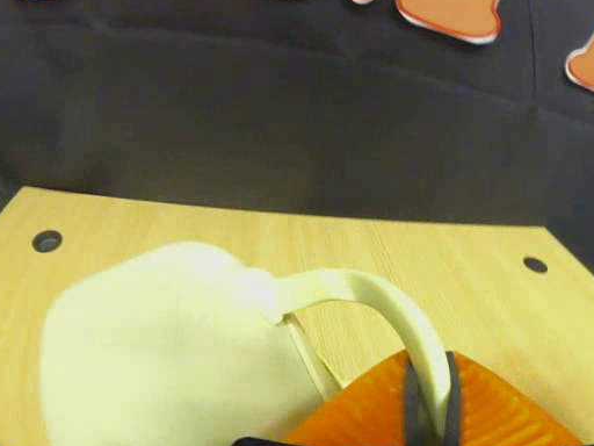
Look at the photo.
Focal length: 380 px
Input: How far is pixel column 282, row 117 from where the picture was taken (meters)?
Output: 0.505 m
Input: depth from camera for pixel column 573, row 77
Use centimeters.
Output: 42.4 cm
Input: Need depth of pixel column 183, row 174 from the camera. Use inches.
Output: 22.9 in
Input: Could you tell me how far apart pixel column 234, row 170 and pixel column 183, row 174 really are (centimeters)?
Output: 8.9 cm
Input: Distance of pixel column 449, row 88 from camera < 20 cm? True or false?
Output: False
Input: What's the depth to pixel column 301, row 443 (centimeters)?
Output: 8.6 cm
